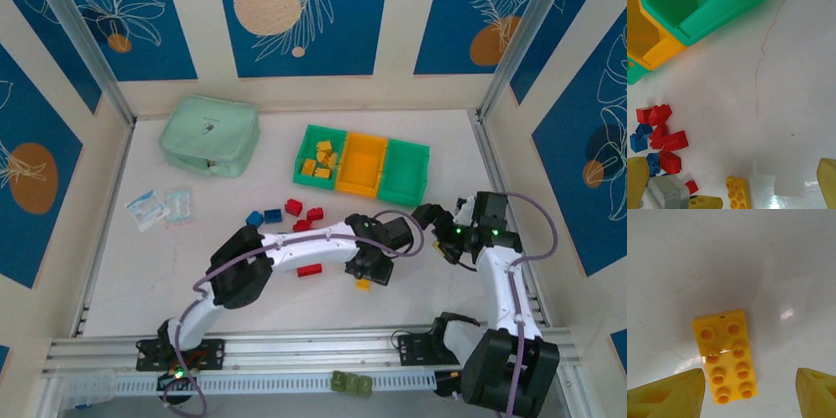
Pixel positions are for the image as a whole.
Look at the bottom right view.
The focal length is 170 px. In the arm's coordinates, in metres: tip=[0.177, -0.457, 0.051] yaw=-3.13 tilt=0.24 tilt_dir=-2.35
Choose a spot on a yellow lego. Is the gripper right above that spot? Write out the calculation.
Yellow lego: pixel (725, 354)
Spot straight below the gripper: (745, 360)
Gap right in the image ≈ -0.012 m
Gap up in the image ≈ 0.005 m
Image right, in the arm's axes = (cos(yaw), sin(yaw)) = (cos(-3.13), sin(-3.13)) = (-1.000, -0.012)
Image up, in the arm's axes = (-sin(yaw), cos(yaw)) = (0.012, -1.000)
Move = gap right × image right + gap up × image up = -0.012 × (-1.000, -0.012) + 0.005 × (0.012, -1.000) = (0.012, -0.005) m
Target = tip + move = (0.177, -0.457) + (0.012, -0.005) = (0.189, -0.462) m
Length of the move = √(0.012² + (-0.005)²) = 0.013 m
Lined up (within 0.02 m)? 0.013 < 0.02, so yes
